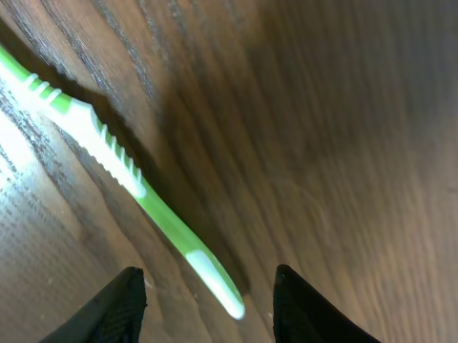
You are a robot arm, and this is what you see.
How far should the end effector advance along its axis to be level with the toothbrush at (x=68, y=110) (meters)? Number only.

0.028

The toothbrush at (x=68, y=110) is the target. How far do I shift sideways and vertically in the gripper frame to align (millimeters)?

left 42 and up 46

